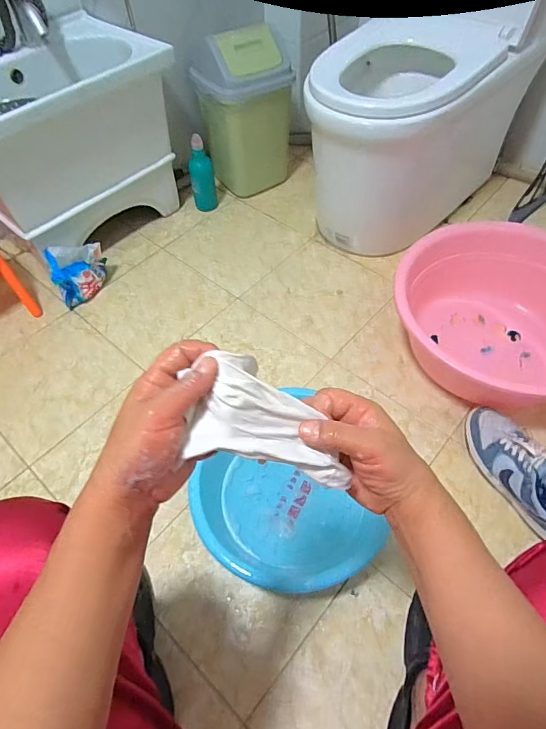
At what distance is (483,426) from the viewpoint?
868 millimetres

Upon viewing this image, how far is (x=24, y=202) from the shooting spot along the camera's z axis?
1000mm

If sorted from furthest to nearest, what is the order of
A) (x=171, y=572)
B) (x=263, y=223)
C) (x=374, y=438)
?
(x=263, y=223)
(x=171, y=572)
(x=374, y=438)

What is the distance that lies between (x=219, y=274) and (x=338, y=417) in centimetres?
93.3

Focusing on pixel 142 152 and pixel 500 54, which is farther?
pixel 142 152

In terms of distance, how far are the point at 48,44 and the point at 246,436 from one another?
120.6cm

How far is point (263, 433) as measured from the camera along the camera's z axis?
12.68 inches

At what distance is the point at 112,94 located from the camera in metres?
1.00

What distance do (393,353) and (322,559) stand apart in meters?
0.51

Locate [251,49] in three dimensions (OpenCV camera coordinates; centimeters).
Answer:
(-5.3, -77.7, 108.7)

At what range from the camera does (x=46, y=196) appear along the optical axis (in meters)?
1.03

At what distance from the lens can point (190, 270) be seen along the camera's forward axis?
4.008 feet

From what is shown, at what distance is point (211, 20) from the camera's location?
114.7cm

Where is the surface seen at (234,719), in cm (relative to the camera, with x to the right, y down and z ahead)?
(-5.8, 53.7, 66.6)

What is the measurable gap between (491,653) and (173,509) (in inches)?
26.71

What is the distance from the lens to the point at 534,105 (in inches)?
50.56

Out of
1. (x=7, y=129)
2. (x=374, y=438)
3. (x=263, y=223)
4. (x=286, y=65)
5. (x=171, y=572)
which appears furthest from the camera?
(x=263, y=223)

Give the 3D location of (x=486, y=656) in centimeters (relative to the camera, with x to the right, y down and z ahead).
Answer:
(13.1, 17.9, 27.1)

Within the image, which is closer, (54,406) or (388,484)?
(388,484)

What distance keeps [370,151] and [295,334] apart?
46.3 centimetres

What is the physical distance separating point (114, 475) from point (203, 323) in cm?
85.6

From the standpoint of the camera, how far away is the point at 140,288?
1206mm

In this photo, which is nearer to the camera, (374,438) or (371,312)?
(374,438)
